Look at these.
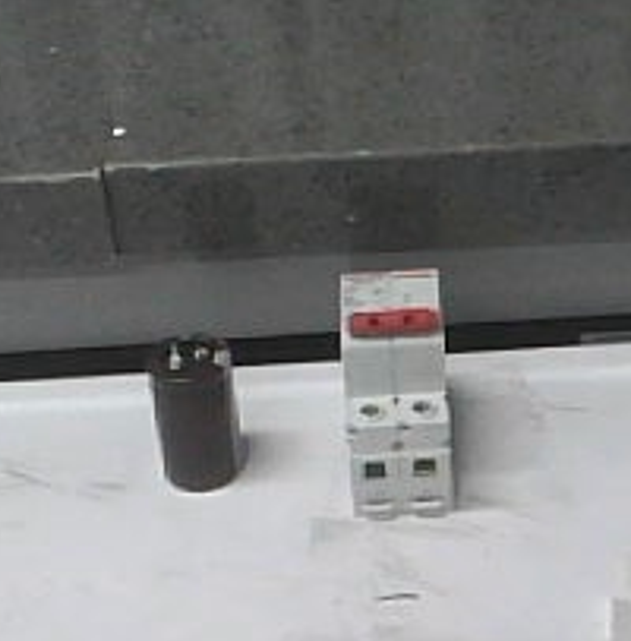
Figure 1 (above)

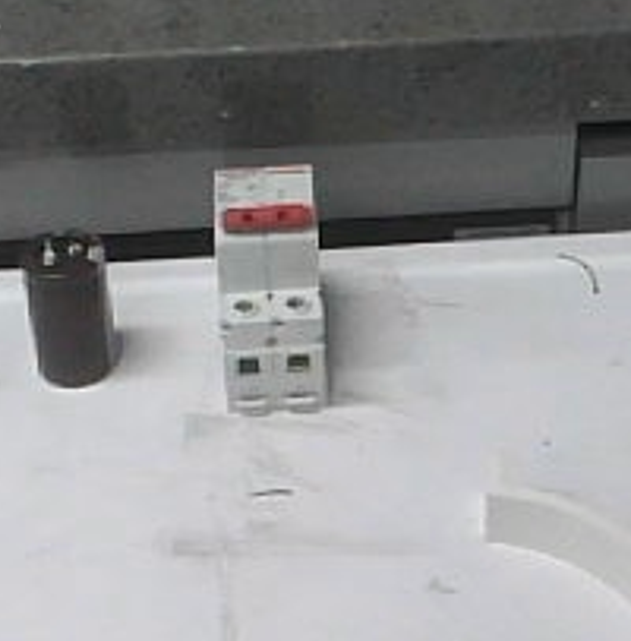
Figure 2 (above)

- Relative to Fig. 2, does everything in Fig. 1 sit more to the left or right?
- right
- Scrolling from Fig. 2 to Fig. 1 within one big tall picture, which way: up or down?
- up
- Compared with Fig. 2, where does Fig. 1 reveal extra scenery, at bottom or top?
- top
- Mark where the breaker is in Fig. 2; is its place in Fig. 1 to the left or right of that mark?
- right
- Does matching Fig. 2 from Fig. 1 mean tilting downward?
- yes
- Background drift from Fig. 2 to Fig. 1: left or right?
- right
